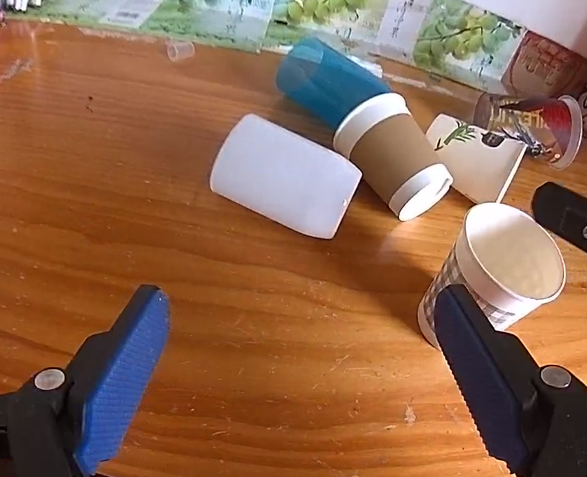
In this photo, of point 127,219 and point 505,40, the more distant one is point 505,40.
From the camera's viewpoint, the closer of point 286,163 and point 329,432 is point 329,432.
Comparing how far point 458,465 and point 526,399 are from the camera, the farther is point 458,465.
The z-distance from the camera to point 337,27 is fifty-three centimetres.
The distance of point 526,399 from point 505,40 is about sixty-one centimetres.
The segment joining point 458,465 and point 329,432 has a length of eight centimetres.
